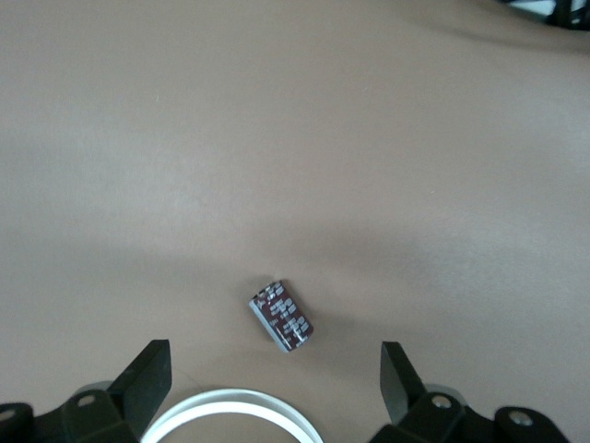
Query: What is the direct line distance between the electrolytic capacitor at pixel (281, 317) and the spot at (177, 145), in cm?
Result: 15.5 cm
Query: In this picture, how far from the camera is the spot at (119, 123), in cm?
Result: 27.9 cm
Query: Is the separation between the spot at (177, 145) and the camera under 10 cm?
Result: No
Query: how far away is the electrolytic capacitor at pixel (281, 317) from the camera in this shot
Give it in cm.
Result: 25.8 cm
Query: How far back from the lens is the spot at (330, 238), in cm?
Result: 28.6 cm
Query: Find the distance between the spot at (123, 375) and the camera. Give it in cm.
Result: 12.0 cm
